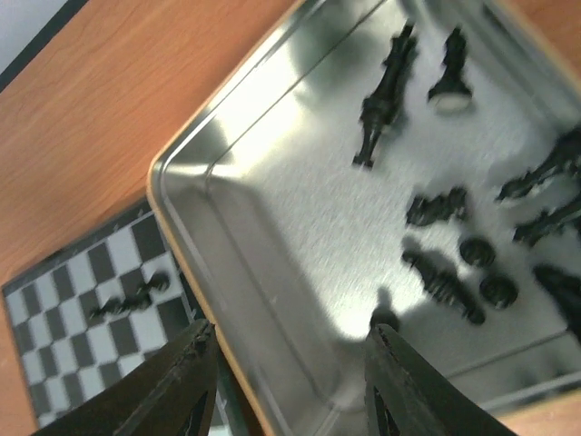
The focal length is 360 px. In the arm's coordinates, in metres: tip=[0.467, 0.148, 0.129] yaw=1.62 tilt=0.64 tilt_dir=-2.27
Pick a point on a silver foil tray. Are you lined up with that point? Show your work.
Silver foil tray: at (289, 235)
Going straight down, the gripper lands at: (397, 263)
Gap right in the image ≈ -0.066 m
Gap up in the image ≈ 0.012 m
Image right, in the arm's axes = (cos(yaw), sin(yaw)) = (cos(1.62), sin(1.62)) = (-0.049, 0.999)
Image up, in the arm's axes = (-sin(yaw), cos(yaw)) = (-0.999, -0.049)
Move = gap right × image right + gap up × image up = -0.066 × (-0.049, 0.999) + 0.012 × (-0.999, -0.049) = (-0.009, -0.067) m
New position = tip + move = (0.467, 0.148) + (-0.009, -0.067) = (0.458, 0.081) m
Distance to move = √((-0.009)² + (-0.067)²) = 0.068 m
Lined up (within 0.02 m)? 0.068 ≥ 0.02, so no
